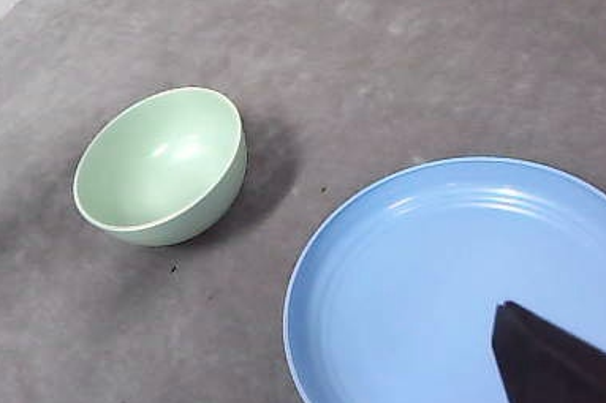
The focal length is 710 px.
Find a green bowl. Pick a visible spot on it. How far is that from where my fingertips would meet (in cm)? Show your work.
Where the fingertips would meet: pixel (236, 327), depth: about 12.3 cm
Green bowl: pixel (160, 174), depth: about 57.4 cm
Forward = object depth - fingertip depth = 57.4 - 12.3 = 45.1 cm
Right of the fingertips: about -5.8 cm
Down from the fingertips: about -1.5 cm
Distance = sqrt(forward^2 + right^2 + down^2) = sqrt(45.1^2 + (-5.8)^2 + (-1.5)^2) = 45.5 cm
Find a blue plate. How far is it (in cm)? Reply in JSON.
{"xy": [402, 277], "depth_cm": 42.7}
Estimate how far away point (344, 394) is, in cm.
39.4
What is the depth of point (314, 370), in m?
0.402
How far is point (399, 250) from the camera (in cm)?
43.9
